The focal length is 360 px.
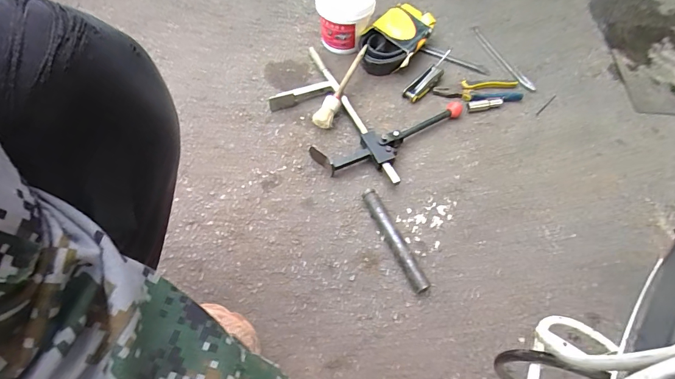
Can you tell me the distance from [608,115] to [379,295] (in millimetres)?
639

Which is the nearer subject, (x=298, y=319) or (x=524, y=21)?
(x=298, y=319)

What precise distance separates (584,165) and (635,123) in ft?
0.577

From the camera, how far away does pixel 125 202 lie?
8.96 inches

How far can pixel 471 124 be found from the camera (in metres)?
0.775

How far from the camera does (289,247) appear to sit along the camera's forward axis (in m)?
0.635

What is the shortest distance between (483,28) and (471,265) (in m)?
0.617

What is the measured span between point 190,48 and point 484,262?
0.785 meters

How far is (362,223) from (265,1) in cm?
64.5

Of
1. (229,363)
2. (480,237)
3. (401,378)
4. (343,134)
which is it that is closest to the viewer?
(229,363)

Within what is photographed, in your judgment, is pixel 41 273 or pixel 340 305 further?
pixel 340 305

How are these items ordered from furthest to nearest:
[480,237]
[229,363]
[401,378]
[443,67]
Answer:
[443,67], [480,237], [401,378], [229,363]

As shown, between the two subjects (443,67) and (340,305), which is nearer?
(340,305)

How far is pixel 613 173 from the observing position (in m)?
0.720

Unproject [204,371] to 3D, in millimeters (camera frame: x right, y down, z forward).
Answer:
(-81, 111, 217)

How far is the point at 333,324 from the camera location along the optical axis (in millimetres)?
577

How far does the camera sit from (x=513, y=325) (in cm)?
58.1

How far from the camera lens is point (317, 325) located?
0.577 meters

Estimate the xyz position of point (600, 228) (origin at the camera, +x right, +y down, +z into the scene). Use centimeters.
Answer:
(48.2, 7.2, 66.3)

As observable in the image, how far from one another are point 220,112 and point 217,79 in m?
0.095

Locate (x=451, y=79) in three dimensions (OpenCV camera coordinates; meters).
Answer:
(0.258, -0.248, 0.821)

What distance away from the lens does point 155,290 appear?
22.5cm

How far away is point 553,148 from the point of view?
74.8 cm
